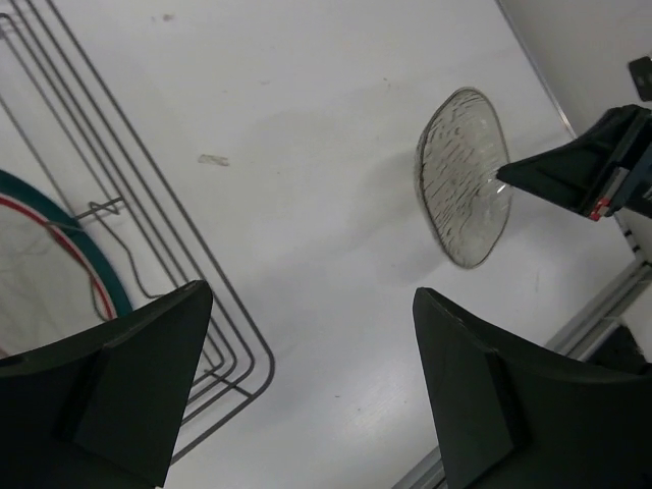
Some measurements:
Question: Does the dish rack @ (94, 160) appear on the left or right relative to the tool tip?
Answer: left

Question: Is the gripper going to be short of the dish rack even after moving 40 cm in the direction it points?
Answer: nope

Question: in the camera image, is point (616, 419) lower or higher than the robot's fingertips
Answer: lower

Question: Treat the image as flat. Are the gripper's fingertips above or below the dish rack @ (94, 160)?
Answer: below

